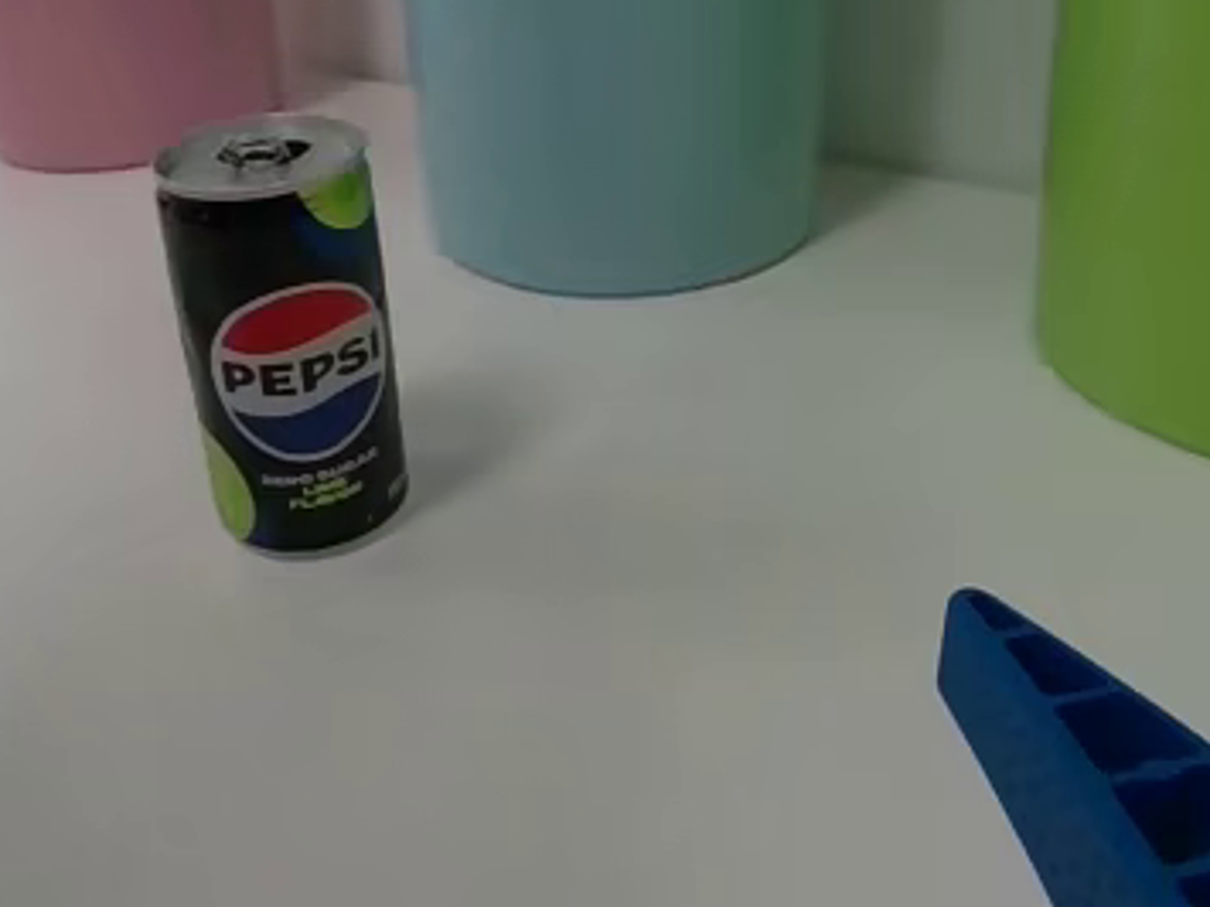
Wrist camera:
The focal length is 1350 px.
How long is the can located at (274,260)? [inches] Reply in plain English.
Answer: Measured along its longest side, the can located at (274,260) is about 4.4in.
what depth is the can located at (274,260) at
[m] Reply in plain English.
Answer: The camera is separated from the can located at (274,260) by 0.311m.
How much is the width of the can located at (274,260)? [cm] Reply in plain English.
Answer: For the can located at (274,260), the width is 5.0cm.
